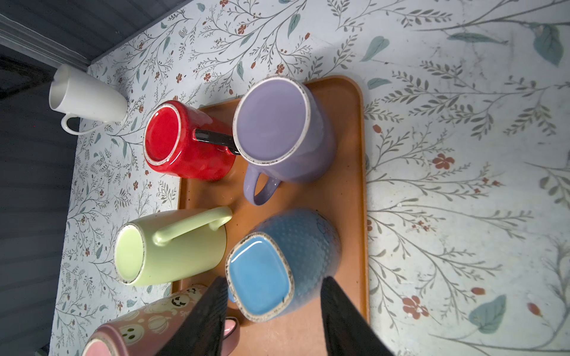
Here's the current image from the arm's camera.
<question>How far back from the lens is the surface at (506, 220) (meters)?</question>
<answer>0.160</answer>
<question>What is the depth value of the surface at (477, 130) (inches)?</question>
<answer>6.9</answer>
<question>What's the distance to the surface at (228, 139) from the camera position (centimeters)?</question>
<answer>23.2</answer>
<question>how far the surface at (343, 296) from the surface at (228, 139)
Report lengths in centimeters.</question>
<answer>19.5</answer>
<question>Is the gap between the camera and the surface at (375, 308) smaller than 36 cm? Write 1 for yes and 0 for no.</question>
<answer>1</answer>
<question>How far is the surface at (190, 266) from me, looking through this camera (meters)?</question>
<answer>0.233</answer>
